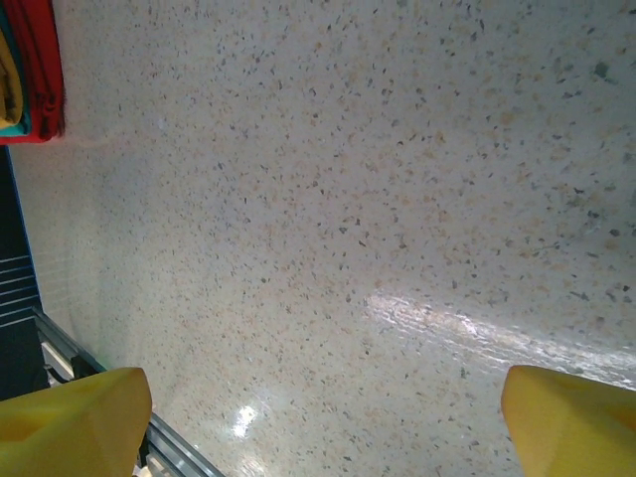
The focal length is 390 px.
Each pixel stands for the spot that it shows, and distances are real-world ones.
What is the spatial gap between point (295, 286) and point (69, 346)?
51.7 cm

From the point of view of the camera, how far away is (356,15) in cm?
15.6

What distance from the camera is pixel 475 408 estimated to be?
15.8 cm

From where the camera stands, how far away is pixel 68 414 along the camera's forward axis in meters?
0.067

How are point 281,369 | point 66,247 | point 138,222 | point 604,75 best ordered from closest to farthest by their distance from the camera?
point 604,75 < point 281,369 < point 138,222 < point 66,247

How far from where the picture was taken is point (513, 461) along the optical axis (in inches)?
5.96

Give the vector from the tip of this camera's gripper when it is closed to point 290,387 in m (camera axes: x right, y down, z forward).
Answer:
(-0.019, 0.053, 0.143)

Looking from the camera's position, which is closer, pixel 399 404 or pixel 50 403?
pixel 50 403

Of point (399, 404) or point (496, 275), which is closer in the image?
point (496, 275)

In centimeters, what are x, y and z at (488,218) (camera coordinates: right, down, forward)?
(6.0, -0.9, 13.9)

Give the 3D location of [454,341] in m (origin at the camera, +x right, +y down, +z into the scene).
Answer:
(0.055, 0.040, 0.158)

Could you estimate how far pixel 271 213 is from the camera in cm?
21.4

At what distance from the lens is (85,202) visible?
1.316 feet

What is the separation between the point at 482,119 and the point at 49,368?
0.800 meters

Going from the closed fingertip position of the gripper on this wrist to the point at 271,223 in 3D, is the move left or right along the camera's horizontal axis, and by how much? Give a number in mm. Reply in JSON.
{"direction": "left", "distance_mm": 28}

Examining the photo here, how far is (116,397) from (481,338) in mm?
126

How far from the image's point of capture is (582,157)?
0.117 meters

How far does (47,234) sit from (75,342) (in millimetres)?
157

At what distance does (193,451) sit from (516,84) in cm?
37.6

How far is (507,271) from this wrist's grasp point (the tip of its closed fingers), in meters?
0.083

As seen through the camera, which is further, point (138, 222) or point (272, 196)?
point (138, 222)

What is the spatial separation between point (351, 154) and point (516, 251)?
0.078m

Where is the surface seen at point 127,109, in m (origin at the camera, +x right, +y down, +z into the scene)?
(-0.149, -0.103, 0.299)

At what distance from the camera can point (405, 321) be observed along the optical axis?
6.73 inches

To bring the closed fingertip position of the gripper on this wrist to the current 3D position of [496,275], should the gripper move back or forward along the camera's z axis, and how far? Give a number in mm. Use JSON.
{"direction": "forward", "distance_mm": 48}

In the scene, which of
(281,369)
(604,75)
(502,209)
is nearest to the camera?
(604,75)

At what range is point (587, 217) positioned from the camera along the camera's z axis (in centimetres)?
11.9
